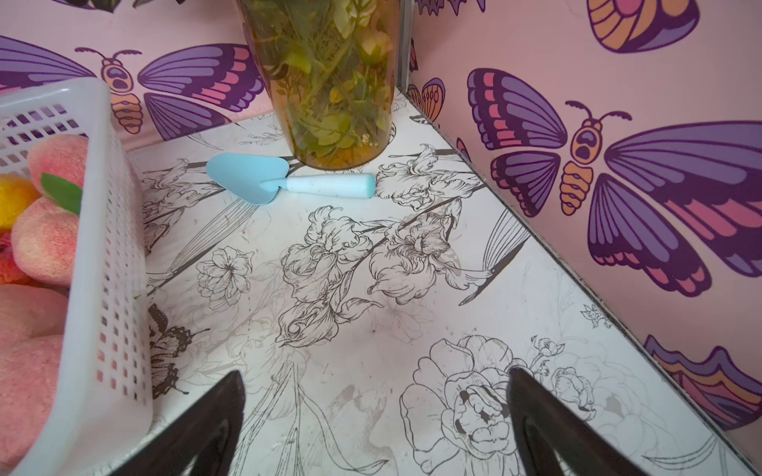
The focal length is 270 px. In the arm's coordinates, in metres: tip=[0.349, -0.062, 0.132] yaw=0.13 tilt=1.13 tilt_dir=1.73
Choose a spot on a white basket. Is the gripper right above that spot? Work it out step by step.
White basket: pixel (102, 246)
Where the gripper would land: (386, 422)
Gap right in the image ≈ -0.169 m
Gap up in the image ≈ 0.075 m
Image right, in the arm's axes = (cos(yaw), sin(yaw)) = (cos(0.13), sin(0.13)) = (0.992, 0.130)
Image up, in the arm's axes = (-sin(yaw), cos(yaw)) = (-0.130, 0.992)
Move = gap right * image right + gap up * image up = -0.169 * (0.992, 0.130) + 0.075 * (-0.130, 0.992) = (-0.177, 0.052) m
New position = tip + move = (0.349, -0.062) + (-0.177, 0.052) = (0.172, -0.010) m
Distance to move = sqrt((-0.177)^2 + 0.052^2) = 0.184 m
Lined up (within 0.02 m)? 0.184 >= 0.02, so no
